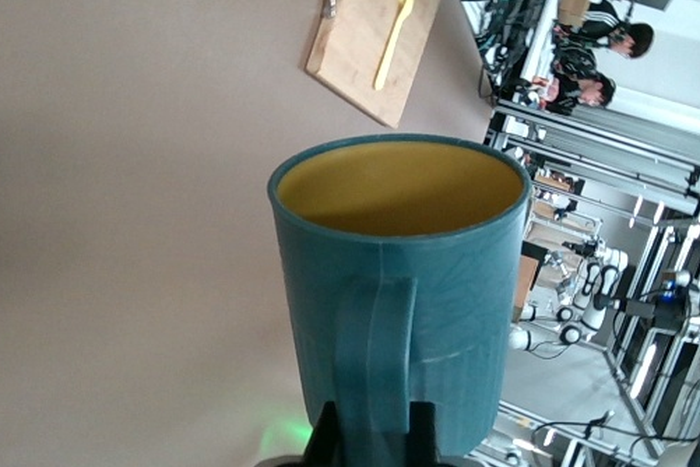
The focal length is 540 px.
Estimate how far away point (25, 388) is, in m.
0.381
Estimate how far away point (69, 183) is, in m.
0.358
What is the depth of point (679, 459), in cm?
107.0
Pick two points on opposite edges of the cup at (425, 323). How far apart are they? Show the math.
Physical size: about 6.7 cm
Opposite edges: (294, 346), (511, 309)
Size in pixels = sqrt((511 - 294)^2 + (346 - 309)^2) = 220 px
